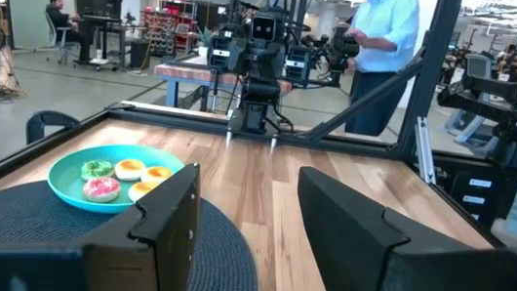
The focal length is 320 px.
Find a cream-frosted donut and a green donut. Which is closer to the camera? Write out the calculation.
Cream-frosted donut: at (102, 187), depth ≈ 44.7 cm
Green donut: at (96, 168), depth ≈ 49.9 cm
Comparison: 44.7 < 49.9
Answer: cream-frosted donut
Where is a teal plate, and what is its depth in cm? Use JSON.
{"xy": [65, 182], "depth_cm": 47.7}
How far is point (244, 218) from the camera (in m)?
0.458
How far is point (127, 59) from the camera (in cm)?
479.6
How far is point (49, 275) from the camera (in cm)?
3.4
